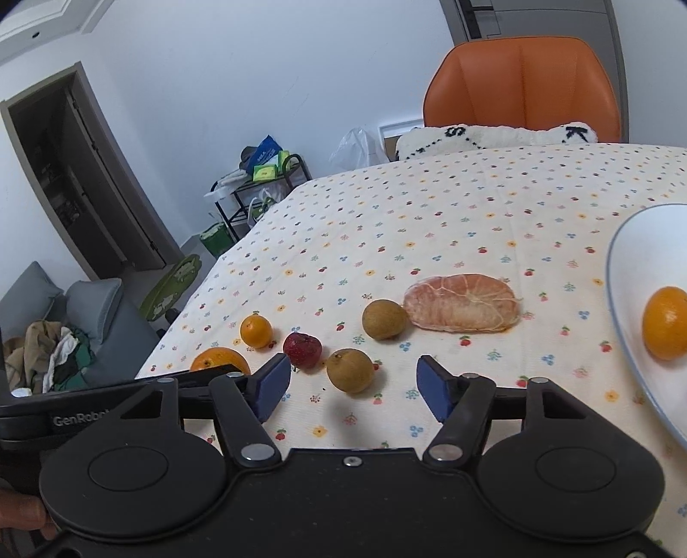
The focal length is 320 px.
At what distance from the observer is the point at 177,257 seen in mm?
2456

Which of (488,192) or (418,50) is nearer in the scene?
(488,192)

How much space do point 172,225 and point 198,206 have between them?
0.341 meters

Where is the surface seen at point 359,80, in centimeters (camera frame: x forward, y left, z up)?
(139.5, -3.2, 103.4)

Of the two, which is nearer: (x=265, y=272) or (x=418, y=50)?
(x=265, y=272)

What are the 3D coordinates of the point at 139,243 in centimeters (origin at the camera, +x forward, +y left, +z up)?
(243.5, 193.8, 37.3)

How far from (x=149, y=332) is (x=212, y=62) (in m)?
1.571

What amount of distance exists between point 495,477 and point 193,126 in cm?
234.2

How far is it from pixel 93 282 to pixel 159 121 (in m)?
1.308

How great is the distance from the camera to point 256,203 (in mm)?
1745

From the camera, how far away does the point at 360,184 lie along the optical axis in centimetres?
42.6

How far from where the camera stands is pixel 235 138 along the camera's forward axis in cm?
180.0

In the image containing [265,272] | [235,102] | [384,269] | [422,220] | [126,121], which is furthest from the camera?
[126,121]

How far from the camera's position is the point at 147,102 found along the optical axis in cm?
170.3

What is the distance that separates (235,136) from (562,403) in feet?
6.991

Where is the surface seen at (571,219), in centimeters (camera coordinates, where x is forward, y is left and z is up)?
(22.6, -18.9, 5.6)

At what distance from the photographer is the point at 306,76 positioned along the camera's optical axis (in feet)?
4.717

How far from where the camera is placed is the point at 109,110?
1.690 meters

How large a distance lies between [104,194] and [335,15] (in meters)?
2.396

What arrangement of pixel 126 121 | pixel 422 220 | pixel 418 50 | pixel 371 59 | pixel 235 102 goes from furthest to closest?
pixel 126 121 > pixel 235 102 > pixel 371 59 > pixel 418 50 > pixel 422 220

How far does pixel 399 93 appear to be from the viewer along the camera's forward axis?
4.574ft

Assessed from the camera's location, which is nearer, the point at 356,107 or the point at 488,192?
the point at 488,192

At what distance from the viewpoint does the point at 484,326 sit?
0.178 m
